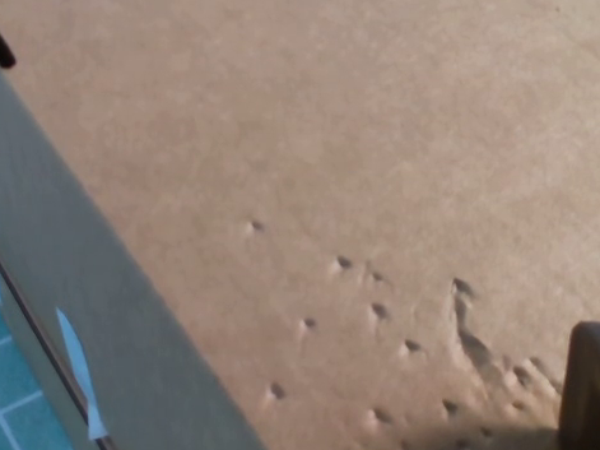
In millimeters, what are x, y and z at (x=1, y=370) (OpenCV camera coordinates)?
(-149, 73, 395)

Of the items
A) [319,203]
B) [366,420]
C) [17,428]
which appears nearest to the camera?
[366,420]

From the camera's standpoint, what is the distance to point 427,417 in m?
0.117

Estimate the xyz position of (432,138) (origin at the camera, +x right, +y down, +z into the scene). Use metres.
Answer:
(0.026, -0.017, 0.152)

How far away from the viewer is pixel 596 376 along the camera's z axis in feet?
0.329

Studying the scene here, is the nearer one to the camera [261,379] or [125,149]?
[261,379]

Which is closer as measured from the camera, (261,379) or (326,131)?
(261,379)

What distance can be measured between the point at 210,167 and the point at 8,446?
0.285 meters

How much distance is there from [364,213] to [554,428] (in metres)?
0.048

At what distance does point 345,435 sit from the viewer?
11.5cm

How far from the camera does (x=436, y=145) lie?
5.95 inches

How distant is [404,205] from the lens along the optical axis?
141mm

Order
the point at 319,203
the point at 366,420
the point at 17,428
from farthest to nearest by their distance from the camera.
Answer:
1. the point at 17,428
2. the point at 319,203
3. the point at 366,420

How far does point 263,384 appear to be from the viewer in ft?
0.389

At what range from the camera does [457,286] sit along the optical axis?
13.2 cm

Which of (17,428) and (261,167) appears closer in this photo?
(261,167)

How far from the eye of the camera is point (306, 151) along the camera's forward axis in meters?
0.147

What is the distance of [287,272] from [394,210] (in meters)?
0.024

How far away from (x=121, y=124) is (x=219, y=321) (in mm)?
46

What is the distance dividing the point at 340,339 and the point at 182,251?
3.1cm

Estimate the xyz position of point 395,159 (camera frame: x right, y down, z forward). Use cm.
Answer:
(1.8, -1.3, 14.8)

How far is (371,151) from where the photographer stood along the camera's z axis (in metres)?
0.148
